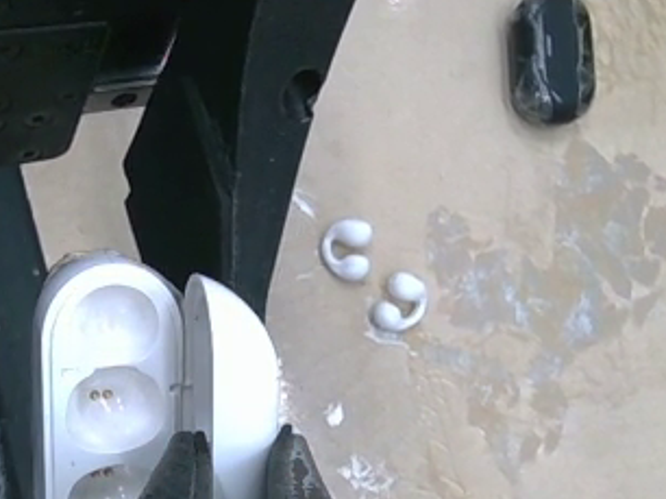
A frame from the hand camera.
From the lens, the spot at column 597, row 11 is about 468mm away.
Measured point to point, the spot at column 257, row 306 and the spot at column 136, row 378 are 31mm apart.
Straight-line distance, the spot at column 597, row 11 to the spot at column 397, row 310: 196mm.
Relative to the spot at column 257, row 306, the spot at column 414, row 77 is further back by 269mm.
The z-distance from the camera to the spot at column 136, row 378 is 143mm.
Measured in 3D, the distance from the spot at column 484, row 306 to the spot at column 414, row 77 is 116mm.
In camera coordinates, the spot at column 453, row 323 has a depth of 410mm.
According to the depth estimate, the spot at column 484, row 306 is 416mm from the camera.
